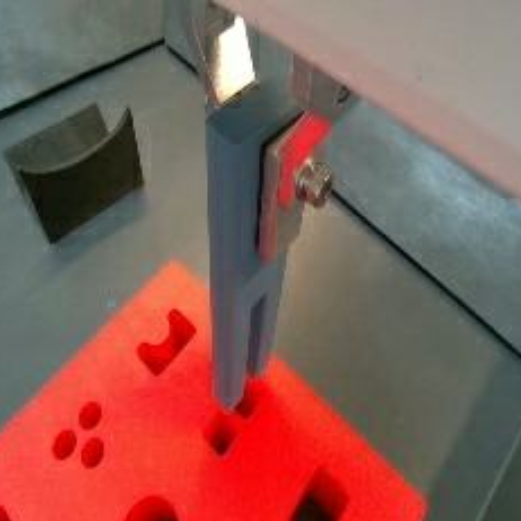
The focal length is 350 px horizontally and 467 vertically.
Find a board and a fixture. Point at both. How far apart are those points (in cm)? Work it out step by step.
Board: at (201, 486), depth ≈ 21.8 cm
Fixture: at (80, 172), depth ≈ 36.7 cm
Gap in the image plane ≈ 23.2 cm
Depth gap = 36.7 - 21.8 = 14.9 cm
Straight-line distance = √(gap in the image plane² + depth gap²) = √(23.2² + 14.9²) = 27.6 cm
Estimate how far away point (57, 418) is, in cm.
23.8
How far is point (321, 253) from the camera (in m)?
0.377
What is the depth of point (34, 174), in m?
0.339
